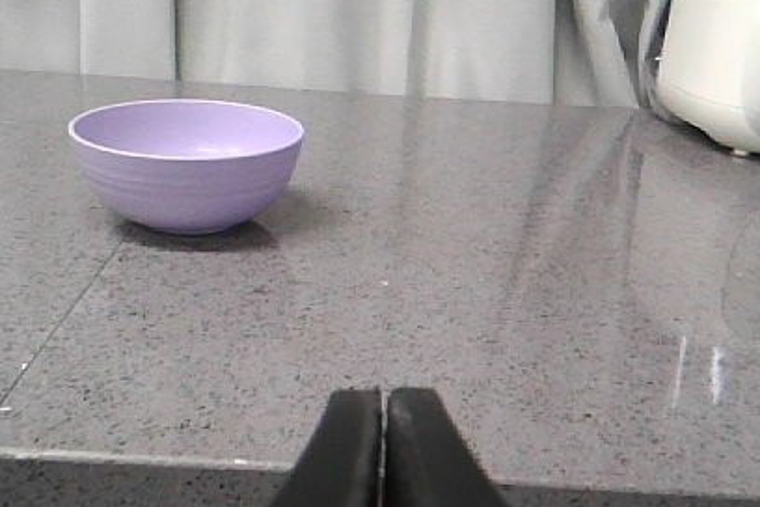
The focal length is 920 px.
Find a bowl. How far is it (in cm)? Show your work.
Location: (183, 166)
Opposite edges: (81, 166), (293, 166)
Apparent size = 293 - 81 = 212 px
Physical size ≈ 11.5 cm
Depth = focal length · physical size / apparent size = 920 · 11.5 / 212 = 49.9 cm
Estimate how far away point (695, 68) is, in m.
0.79
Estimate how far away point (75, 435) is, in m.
0.34
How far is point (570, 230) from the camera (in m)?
0.58
